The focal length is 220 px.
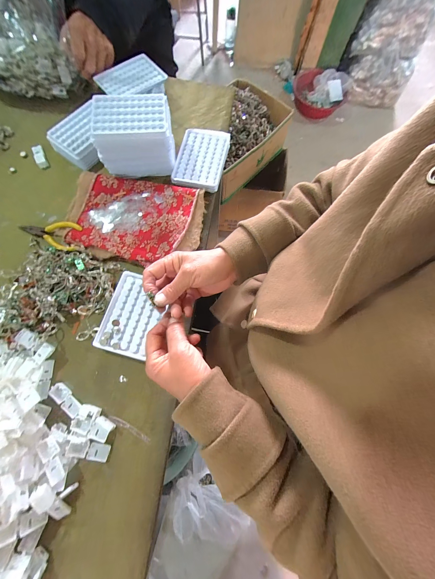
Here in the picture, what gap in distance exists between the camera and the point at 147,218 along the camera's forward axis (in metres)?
0.41

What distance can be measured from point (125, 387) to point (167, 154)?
15.94 inches

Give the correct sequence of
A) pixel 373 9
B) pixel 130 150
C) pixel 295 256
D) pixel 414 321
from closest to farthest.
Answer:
pixel 414 321
pixel 295 256
pixel 130 150
pixel 373 9

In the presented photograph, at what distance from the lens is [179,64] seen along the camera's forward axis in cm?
152.6

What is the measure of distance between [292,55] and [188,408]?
6.962 ft

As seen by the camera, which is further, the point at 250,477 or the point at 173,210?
the point at 173,210

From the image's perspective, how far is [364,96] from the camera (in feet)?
4.50

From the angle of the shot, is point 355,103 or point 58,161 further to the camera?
point 355,103

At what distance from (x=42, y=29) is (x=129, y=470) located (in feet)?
2.68

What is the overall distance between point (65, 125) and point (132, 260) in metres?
0.33

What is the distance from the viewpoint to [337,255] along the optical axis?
8.03 inches

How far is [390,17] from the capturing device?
1088 mm

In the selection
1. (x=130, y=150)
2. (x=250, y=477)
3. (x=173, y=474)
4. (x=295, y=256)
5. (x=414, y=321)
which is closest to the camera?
(x=414, y=321)

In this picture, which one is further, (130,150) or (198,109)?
(198,109)

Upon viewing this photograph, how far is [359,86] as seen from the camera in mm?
1332

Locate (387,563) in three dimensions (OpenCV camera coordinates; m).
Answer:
(0.091, 0.147, 0.117)

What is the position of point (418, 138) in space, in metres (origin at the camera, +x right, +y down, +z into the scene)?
(0.150, -0.113, 0.164)

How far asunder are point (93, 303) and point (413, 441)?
0.41m

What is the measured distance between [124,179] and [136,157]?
0.05m

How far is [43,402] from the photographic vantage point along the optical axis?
1.066 ft

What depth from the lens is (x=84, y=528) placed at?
28.6 centimetres

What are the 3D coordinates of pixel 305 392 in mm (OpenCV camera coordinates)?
(77, 90, 193)

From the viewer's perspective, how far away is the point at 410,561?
0.11 metres
